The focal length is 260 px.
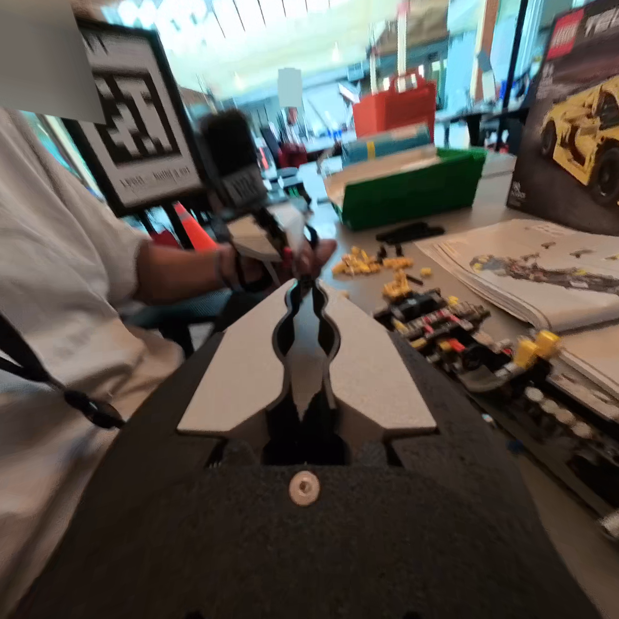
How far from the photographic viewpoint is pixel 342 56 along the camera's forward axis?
4753 mm

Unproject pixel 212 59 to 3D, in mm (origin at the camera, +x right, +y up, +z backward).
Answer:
(-1695, 4360, -4529)

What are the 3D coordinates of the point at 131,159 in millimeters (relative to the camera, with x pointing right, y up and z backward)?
(-367, 309, -534)

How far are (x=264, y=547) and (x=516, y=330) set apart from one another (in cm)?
30.2

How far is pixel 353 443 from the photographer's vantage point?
7.2 cm

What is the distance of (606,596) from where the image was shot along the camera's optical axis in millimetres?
119

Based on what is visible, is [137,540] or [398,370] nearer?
[137,540]

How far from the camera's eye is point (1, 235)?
22.1 centimetres

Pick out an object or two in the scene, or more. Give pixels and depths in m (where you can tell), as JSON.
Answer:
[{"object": "box", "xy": [576, 134], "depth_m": 0.365}, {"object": "open manual", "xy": [535, 268], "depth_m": 0.320}, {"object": "chassis", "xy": [435, 321]}, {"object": "desk", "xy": [496, 214], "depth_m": 0.494}, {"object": "green bin", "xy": [408, 194], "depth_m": 0.526}]

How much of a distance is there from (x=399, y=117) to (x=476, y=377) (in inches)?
55.14

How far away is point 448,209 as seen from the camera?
0.56 meters

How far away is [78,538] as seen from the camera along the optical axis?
0.05 metres

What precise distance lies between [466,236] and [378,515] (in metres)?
0.50

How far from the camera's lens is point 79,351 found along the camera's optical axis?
0.26 m

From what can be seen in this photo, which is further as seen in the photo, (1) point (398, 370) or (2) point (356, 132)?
(2) point (356, 132)

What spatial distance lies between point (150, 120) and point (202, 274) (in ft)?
1.37

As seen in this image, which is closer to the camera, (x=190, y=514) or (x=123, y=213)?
(x=190, y=514)

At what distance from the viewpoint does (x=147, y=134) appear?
1.801 ft
